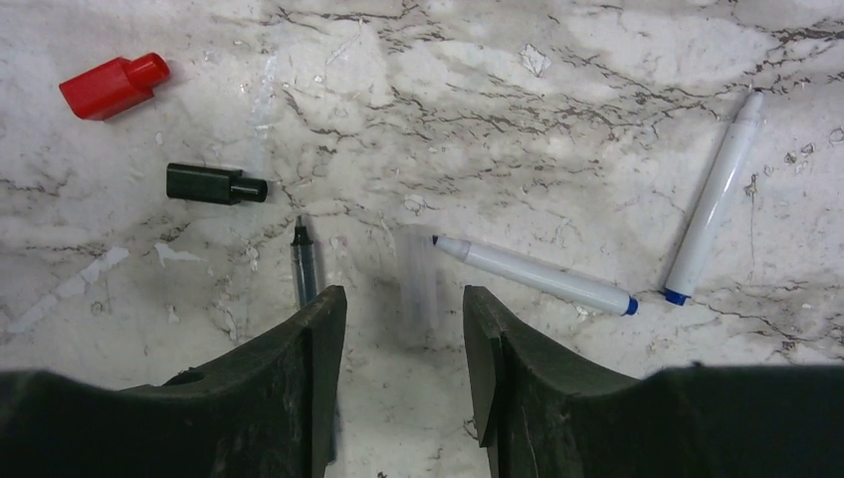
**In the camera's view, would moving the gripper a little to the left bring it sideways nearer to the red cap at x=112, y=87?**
yes

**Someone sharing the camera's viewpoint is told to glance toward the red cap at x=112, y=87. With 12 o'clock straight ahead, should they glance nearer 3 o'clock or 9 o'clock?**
9 o'clock

